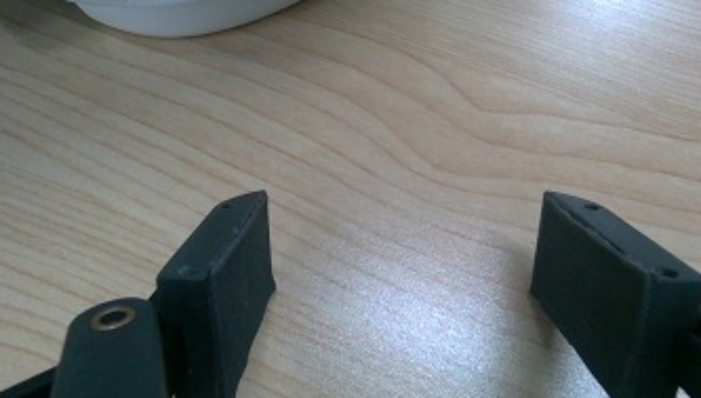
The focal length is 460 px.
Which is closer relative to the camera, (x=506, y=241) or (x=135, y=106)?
(x=506, y=241)

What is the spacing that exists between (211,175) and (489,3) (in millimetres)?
109

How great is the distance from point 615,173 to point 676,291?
0.225ft

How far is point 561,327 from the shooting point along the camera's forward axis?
88 mm

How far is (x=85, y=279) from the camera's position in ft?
0.357

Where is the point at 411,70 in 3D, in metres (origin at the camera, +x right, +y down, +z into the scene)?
(0.019, -0.039, 0.140)

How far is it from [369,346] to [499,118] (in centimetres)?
7.4

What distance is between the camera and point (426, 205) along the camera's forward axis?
11.6 centimetres

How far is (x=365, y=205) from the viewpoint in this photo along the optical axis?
11.7 centimetres

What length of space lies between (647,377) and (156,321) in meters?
0.070

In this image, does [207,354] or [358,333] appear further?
[358,333]

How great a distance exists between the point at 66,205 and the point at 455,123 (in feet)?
0.348

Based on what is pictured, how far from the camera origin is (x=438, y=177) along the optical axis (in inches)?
4.73

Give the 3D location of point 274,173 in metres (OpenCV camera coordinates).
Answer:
(-0.020, -0.007, 0.122)

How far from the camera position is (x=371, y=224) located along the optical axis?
4.48 inches

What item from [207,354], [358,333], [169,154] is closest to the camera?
[207,354]

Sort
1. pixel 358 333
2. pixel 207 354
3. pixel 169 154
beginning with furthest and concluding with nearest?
1. pixel 169 154
2. pixel 358 333
3. pixel 207 354

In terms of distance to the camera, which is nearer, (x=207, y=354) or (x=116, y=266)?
(x=207, y=354)

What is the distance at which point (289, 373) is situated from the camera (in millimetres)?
96

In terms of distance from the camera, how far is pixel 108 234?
11.5 cm

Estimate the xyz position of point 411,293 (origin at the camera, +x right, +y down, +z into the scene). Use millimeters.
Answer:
(14, 22, 105)

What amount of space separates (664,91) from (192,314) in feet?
0.468

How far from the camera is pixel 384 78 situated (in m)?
0.138
